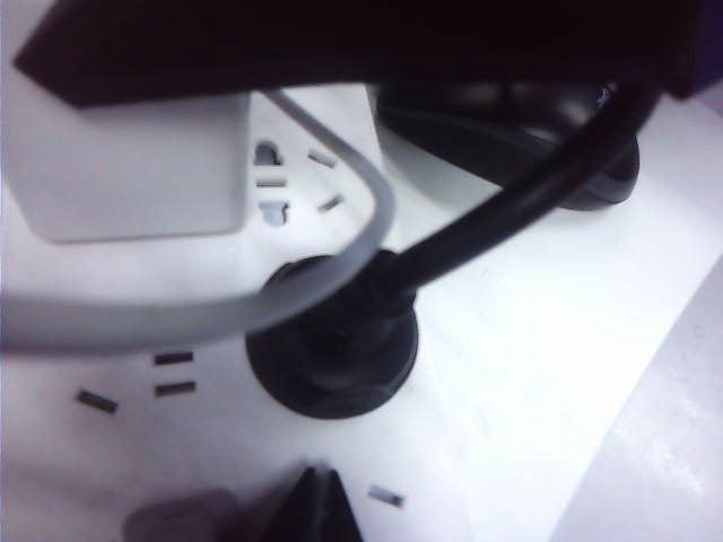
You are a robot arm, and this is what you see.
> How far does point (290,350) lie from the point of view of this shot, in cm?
~10.2 cm
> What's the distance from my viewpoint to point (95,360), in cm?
~10.5 cm
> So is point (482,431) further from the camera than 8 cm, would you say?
Yes
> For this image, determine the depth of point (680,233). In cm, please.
~19.7 cm
